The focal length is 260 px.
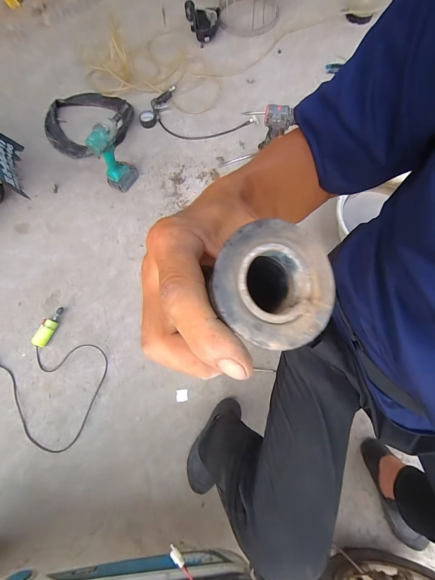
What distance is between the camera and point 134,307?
88.5cm

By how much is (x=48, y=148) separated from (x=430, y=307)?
1.372m

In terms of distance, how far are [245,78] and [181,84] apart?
28.8 cm

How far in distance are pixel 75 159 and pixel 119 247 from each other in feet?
1.468

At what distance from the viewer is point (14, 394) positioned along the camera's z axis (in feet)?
2.693

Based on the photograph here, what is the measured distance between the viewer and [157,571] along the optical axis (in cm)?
50.9

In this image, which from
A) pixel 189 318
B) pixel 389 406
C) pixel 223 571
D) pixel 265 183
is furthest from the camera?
pixel 223 571

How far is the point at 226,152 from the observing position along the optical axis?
1.101 metres

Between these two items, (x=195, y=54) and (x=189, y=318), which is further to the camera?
(x=195, y=54)

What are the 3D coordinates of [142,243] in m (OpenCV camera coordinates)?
(-0.281, -0.176, 0.984)

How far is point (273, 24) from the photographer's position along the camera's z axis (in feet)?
4.131

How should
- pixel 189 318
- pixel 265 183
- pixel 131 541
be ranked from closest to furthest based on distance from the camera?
pixel 189 318, pixel 265 183, pixel 131 541

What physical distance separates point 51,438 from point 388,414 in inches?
34.90

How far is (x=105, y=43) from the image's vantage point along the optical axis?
1.080 metres

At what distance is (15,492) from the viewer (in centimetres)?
73.9

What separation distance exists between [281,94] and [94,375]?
4.609ft

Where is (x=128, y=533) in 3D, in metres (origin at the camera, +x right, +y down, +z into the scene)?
(-0.243, 0.662, 0.710)

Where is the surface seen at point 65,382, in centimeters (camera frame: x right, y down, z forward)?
(-48.4, 29.5, 83.3)

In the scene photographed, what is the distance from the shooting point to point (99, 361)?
85.6 cm

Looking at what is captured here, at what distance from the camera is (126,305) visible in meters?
0.893

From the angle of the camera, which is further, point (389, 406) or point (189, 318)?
point (389, 406)

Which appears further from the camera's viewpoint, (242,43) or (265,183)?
(242,43)

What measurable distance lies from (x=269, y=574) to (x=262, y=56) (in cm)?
172.1
